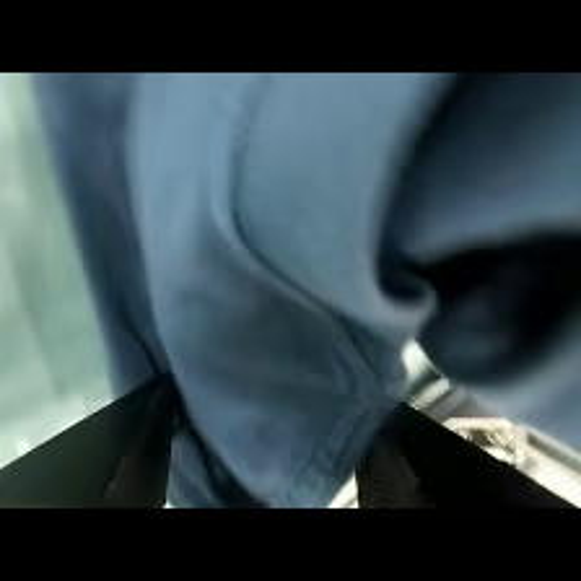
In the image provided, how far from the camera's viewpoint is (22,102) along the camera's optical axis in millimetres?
131

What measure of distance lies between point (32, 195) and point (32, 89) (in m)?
0.023

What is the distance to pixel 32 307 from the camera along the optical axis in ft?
0.488

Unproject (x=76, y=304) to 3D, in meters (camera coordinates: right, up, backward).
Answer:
(-0.048, -0.001, -0.155)

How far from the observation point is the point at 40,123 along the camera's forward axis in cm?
13.4

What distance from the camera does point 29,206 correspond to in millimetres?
140

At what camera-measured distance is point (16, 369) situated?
0.152 metres

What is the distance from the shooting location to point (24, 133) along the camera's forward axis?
0.438ft

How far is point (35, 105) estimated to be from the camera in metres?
0.133

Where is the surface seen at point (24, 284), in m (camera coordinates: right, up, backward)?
(-0.057, 0.004, -0.145)

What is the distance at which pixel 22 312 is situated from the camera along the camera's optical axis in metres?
0.148

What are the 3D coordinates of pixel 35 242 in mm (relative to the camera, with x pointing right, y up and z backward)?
(-54, 13, -143)

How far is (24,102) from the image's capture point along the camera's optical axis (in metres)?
0.132
